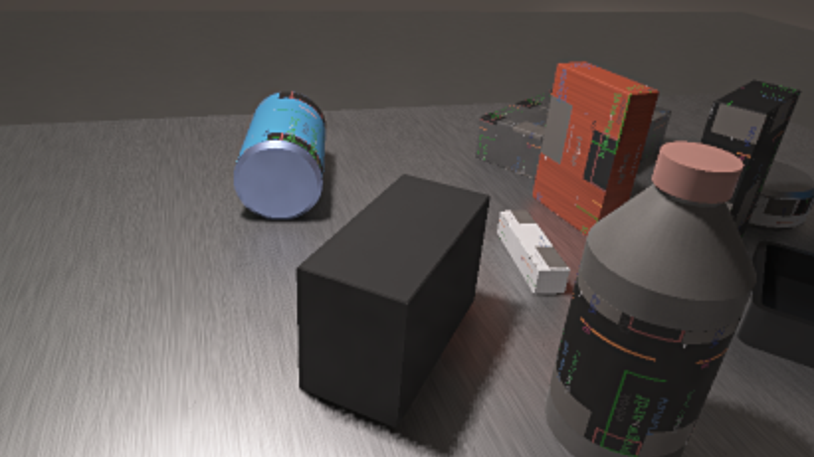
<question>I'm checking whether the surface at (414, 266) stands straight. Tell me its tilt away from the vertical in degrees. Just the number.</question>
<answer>90</answer>
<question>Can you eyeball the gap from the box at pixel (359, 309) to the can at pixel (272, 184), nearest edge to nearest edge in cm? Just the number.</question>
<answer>9.0</answer>
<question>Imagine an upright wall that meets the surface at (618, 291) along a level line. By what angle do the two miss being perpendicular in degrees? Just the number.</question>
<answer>90</answer>
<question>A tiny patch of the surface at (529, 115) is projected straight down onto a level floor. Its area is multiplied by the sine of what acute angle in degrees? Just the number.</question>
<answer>90</answer>
